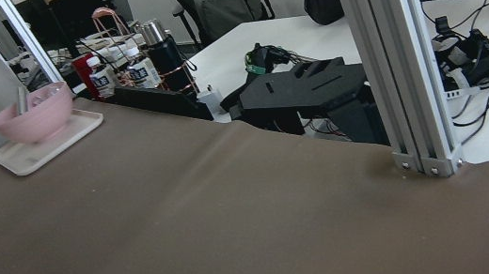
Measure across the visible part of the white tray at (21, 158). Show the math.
Physical span ≈ 25.8 cm
Edges: (3, 165), (101, 116)
Apparent span = √((101 − 3)² + (165 − 116)²) = 110 px
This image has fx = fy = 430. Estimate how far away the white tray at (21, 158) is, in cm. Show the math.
Depth = focal length × physical span / apparent span = 430 × 25.8 / 110 = 100.9 cm
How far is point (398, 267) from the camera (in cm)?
38.2
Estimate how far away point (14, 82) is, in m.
1.75
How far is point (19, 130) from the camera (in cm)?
103.6
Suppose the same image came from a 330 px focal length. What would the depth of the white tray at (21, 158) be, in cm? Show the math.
Depth = focal length × physical span / apparent span = 330 × 25.8 / 110 = 77.4 cm
